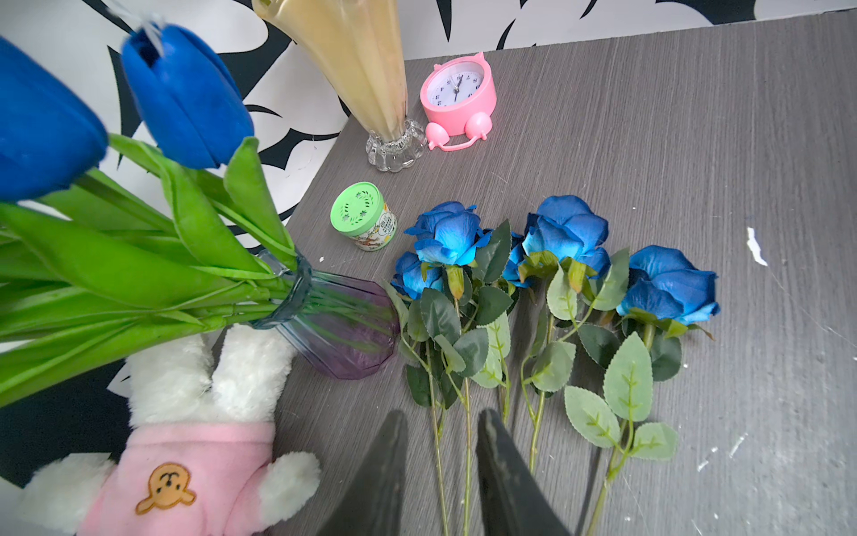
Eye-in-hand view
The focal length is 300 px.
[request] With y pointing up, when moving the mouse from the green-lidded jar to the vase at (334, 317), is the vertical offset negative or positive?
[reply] negative
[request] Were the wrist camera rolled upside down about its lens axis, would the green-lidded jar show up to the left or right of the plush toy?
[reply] left
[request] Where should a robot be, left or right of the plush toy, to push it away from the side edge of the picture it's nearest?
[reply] left
